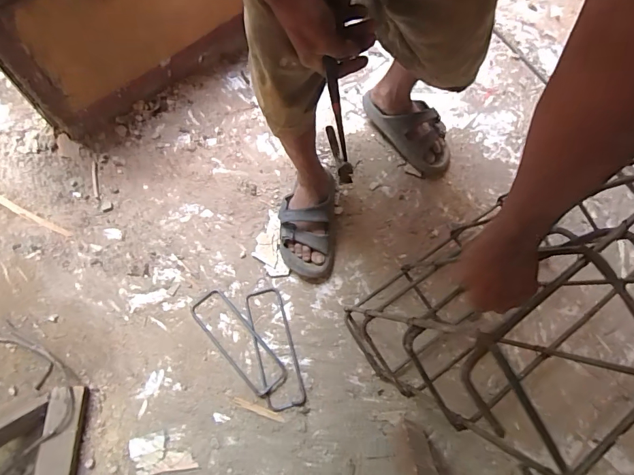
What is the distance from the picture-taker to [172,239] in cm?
91.6

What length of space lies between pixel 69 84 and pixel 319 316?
75.6 centimetres

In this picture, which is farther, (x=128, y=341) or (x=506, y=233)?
(x=128, y=341)

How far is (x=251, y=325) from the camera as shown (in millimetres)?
838

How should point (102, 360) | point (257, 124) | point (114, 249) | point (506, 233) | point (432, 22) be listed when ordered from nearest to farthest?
point (506, 233) → point (432, 22) → point (102, 360) → point (114, 249) → point (257, 124)

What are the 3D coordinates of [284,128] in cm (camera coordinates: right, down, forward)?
(-5.4, -18.2, 66.0)

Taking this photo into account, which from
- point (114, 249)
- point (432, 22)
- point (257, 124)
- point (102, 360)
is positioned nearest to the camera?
point (432, 22)

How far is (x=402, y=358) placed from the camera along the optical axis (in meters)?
0.831

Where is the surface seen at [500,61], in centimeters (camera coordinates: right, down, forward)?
(53.3, -51.2, 115.7)

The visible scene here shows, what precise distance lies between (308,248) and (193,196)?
32.7cm

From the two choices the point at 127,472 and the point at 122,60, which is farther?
the point at 122,60

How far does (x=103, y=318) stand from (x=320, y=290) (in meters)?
0.467

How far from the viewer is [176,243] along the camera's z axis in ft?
2.987

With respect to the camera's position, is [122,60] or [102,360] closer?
[102,360]

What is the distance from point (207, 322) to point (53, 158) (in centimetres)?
59.0

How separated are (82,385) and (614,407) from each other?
41.16 inches

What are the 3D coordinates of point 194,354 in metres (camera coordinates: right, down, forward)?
(-0.252, 0.242, 0.810)

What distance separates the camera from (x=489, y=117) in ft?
3.529

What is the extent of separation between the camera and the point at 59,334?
2.680 feet

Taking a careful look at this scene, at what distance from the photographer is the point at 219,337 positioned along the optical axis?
825mm

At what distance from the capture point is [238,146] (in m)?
1.018

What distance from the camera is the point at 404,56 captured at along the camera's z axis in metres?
0.750

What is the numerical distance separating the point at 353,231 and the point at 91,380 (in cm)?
62.3
